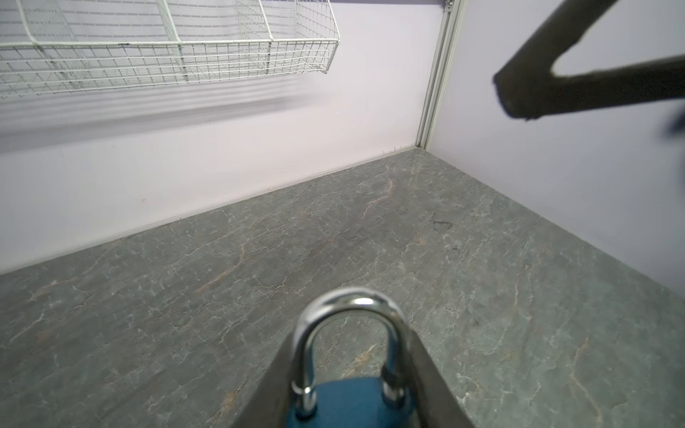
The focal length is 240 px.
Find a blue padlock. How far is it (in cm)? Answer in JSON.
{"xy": [360, 402], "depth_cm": 7.1}
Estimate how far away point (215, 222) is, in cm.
50.3
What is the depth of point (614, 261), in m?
0.468
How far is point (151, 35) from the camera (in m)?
0.373
